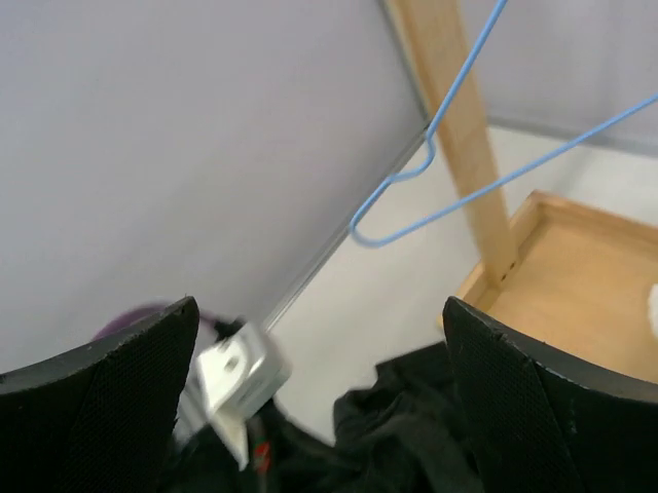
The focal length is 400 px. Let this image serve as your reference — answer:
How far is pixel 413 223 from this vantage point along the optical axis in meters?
0.69

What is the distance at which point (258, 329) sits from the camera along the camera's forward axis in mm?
246

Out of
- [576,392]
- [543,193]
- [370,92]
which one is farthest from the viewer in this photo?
[370,92]

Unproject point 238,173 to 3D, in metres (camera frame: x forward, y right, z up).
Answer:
(0.643, -0.145, 0.123)

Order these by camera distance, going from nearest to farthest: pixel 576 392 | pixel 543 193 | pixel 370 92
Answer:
pixel 576 392, pixel 543 193, pixel 370 92

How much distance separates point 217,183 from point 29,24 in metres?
0.28

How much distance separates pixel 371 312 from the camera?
0.64 metres

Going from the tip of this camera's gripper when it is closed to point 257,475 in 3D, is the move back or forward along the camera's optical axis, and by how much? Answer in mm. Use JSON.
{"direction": "forward", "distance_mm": 89}

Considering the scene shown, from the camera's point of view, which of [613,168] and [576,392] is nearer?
[576,392]

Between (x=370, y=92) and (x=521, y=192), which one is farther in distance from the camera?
(x=370, y=92)

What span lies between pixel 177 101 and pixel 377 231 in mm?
383

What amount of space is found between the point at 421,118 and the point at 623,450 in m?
0.87

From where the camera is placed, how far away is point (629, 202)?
0.54 m

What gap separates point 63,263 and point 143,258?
0.10 metres

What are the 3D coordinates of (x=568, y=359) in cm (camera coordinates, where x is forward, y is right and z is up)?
(9.1, 5.5, -2.5)

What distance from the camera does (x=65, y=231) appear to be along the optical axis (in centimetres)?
51.8

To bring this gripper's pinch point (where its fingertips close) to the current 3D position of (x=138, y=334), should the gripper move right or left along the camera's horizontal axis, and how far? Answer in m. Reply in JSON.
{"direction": "left", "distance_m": 0.046}

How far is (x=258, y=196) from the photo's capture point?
2.243 feet

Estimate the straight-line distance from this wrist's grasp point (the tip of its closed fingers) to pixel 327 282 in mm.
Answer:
566

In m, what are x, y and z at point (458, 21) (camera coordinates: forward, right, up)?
(0.286, 0.092, 0.164)

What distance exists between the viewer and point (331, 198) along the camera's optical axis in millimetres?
793

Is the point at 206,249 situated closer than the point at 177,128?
No

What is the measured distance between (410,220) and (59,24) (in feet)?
1.80

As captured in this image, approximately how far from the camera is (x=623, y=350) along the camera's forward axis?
17.77 inches

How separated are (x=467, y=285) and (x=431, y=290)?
8.4 centimetres

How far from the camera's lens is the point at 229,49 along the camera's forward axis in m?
0.56

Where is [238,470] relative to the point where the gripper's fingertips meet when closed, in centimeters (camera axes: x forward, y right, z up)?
(10.3, -5.4, -11.9)
